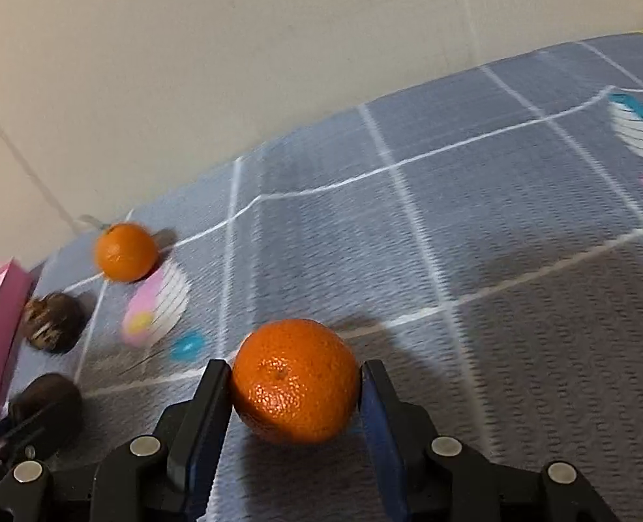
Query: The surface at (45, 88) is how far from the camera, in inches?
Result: roughly 9.5 in
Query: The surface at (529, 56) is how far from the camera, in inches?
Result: roughly 10.4 in
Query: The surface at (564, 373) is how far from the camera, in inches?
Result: roughly 4.5 in
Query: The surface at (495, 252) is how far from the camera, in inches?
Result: roughly 6.3 in
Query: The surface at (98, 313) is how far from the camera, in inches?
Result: roughly 9.1 in
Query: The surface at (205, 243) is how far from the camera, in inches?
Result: roughly 9.3 in
